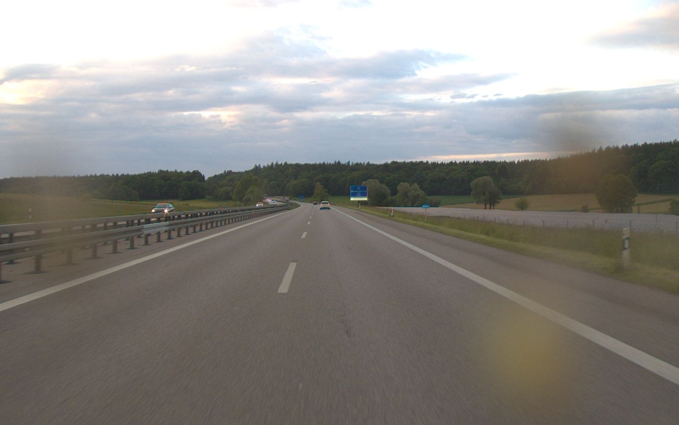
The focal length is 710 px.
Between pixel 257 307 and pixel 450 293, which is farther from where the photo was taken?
pixel 450 293

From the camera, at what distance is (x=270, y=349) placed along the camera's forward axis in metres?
7.58

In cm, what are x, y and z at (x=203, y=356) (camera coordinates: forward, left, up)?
(722, 137, -139)

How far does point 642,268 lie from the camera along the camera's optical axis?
613 inches

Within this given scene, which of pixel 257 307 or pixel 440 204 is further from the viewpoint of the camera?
pixel 440 204

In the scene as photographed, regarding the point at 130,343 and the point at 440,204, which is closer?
the point at 130,343

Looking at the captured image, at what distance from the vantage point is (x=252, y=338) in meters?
8.26

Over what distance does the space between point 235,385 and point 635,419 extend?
3.19 metres

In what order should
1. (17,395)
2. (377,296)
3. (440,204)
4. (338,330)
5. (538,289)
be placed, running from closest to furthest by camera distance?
1. (17,395)
2. (338,330)
3. (377,296)
4. (538,289)
5. (440,204)

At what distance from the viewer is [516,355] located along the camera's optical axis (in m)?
7.42

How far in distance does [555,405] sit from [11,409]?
13.6 ft

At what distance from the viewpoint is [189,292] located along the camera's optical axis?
41.0 ft

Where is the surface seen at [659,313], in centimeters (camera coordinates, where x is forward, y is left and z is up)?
(1028, -464, -139)

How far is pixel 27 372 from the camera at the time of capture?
21.4 ft

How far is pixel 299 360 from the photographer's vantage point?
7.11 m

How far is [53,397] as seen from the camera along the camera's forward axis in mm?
5707

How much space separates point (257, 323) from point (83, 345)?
2.32 m

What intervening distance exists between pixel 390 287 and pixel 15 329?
261 inches

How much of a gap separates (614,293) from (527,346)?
5.45 meters

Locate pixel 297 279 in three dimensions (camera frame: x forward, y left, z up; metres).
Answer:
(14.62, 0.85, -1.31)

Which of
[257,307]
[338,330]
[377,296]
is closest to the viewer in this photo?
[338,330]

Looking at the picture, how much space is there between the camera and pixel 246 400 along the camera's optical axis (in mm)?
5716

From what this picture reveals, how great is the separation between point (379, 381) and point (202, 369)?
5.61 ft
